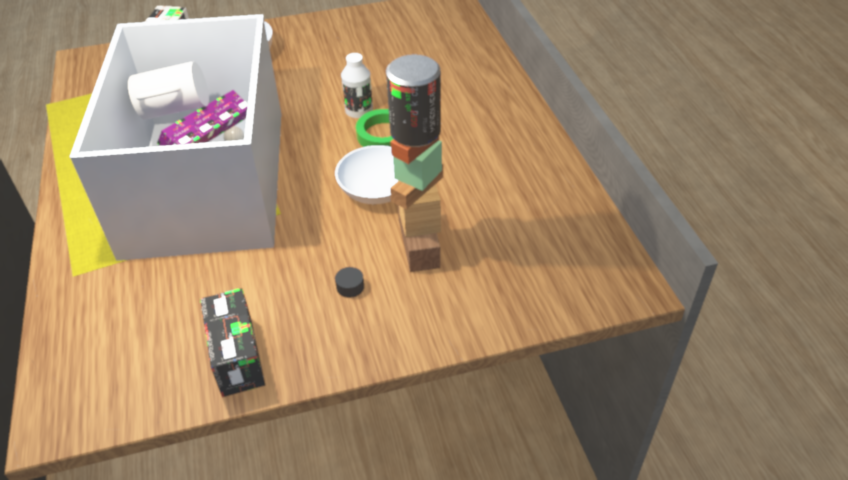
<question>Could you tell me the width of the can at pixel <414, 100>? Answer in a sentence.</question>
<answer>That'd be about 71 millimetres.</answer>
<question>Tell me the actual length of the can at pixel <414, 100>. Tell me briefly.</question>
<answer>Best guess, 125 millimetres.</answer>
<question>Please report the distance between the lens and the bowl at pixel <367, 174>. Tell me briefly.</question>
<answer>1397 millimetres, roughly.</answer>
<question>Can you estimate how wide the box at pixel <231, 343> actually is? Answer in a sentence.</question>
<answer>That'd be about 63 millimetres.</answer>
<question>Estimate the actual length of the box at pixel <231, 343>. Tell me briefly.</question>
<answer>145 millimetres.</answer>
